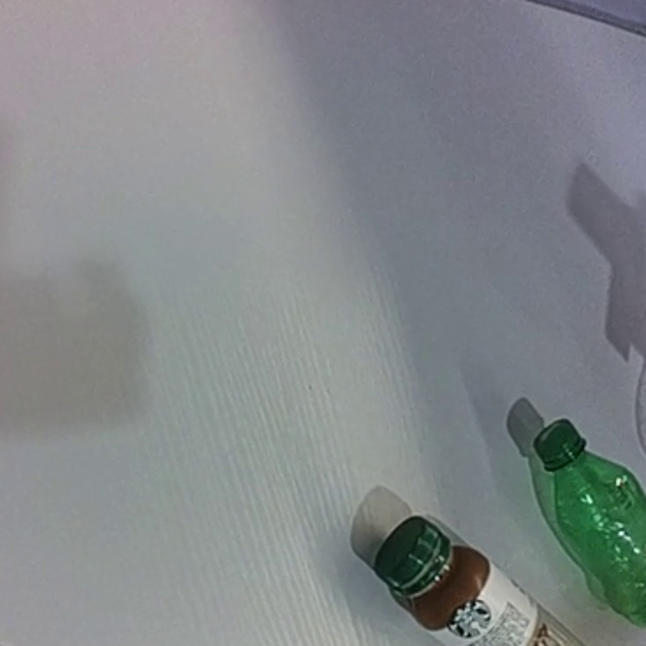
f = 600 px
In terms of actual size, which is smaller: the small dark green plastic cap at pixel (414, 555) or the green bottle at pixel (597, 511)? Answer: The small dark green plastic cap
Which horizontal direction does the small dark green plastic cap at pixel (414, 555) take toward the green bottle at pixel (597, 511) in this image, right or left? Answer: Right
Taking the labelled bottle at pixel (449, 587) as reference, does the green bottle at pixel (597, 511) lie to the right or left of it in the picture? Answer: Right
